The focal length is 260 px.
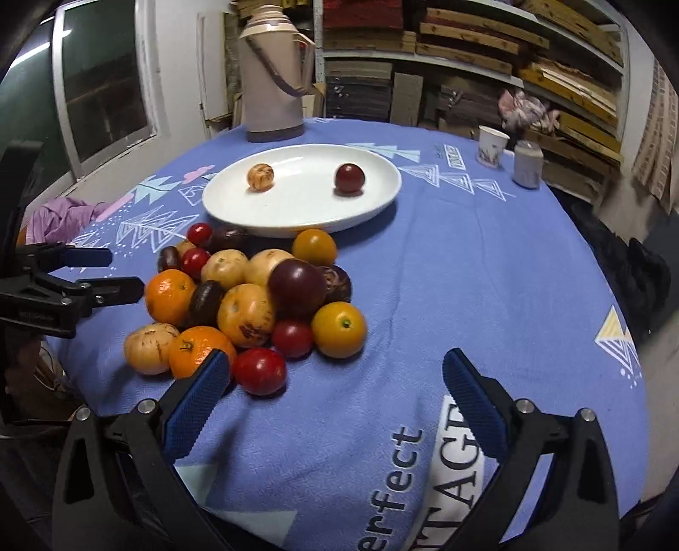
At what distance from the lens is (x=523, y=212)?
327mm

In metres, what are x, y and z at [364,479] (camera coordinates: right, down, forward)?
(0.016, 0.111, 0.112)

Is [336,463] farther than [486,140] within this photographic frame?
No

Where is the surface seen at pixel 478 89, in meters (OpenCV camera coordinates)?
(0.789, -1.052, 0.990)

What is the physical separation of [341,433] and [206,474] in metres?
0.089

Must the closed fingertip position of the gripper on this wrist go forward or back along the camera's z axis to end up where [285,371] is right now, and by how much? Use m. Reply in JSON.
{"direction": "forward", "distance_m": 0.020}

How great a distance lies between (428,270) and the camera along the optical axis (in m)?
0.238

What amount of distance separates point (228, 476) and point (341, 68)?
1708 mm

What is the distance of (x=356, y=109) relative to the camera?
4.307 feet

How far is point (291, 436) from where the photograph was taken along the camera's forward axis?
5.21 inches

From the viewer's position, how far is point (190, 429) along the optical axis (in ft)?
0.222

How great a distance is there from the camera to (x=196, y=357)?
0.428ft

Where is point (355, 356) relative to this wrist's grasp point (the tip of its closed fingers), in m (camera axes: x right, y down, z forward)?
(0.013, 0.017, 0.046)

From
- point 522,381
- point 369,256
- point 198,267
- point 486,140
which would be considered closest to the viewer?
point 522,381

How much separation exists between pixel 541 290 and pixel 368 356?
204 millimetres

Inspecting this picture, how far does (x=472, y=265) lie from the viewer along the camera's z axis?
0.242m

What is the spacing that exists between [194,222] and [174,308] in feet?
0.603

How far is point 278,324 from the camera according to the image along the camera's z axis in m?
0.168

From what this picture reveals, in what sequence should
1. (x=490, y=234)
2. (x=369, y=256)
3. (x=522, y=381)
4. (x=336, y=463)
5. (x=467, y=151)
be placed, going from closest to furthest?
(x=336, y=463)
(x=522, y=381)
(x=369, y=256)
(x=490, y=234)
(x=467, y=151)

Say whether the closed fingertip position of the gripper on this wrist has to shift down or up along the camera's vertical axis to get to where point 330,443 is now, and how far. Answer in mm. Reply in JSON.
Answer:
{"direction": "down", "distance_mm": 60}

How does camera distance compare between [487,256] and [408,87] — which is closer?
[487,256]

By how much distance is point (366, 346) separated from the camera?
18.1cm

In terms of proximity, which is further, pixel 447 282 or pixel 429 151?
pixel 429 151

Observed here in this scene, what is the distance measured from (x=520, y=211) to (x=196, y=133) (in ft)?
5.690

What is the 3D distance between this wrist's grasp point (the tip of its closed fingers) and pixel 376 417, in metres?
0.056

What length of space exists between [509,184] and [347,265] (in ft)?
1.361

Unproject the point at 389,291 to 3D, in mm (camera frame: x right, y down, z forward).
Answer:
(46, 10, 219)
